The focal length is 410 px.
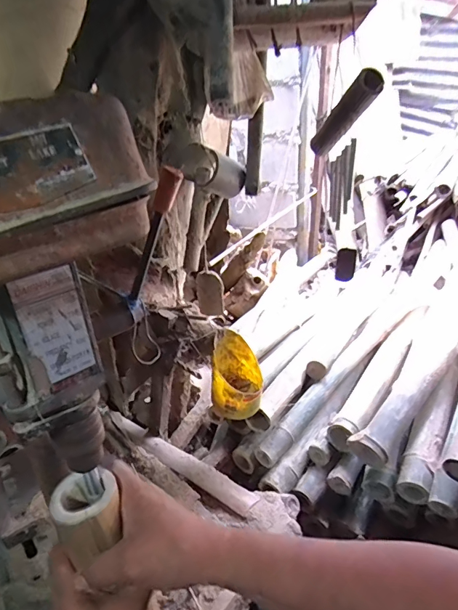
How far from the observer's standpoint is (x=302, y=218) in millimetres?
2183

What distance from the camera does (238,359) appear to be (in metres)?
0.793

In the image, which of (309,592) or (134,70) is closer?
(309,592)

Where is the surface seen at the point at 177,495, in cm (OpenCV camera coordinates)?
(-8.7, 32.6, 70.6)

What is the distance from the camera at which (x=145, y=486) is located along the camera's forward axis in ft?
1.225

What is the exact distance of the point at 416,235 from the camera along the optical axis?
1941 millimetres

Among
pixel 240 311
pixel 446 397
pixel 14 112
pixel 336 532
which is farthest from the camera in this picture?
pixel 240 311

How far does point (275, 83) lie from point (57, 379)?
6.403 feet

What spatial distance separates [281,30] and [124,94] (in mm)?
273

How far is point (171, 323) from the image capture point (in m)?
0.712

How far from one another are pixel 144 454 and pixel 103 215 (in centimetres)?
64.6

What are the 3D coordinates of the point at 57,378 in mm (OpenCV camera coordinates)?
(-122, 52, 293)

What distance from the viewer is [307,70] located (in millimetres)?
1793

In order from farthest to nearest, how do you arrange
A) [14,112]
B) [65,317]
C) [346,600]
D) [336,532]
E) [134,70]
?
[336,532]
[134,70]
[346,600]
[65,317]
[14,112]

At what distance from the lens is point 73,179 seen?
224 millimetres

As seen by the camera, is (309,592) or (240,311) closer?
(309,592)

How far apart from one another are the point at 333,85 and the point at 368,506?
169.2 centimetres

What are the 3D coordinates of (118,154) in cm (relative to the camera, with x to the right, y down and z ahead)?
(-6.4, -8.7, 23.8)

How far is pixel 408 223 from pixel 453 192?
9.56 inches

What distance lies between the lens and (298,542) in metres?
0.355

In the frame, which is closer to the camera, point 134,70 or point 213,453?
point 134,70

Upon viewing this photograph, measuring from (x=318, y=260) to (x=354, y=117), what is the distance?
1775 millimetres

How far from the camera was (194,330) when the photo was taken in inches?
29.35
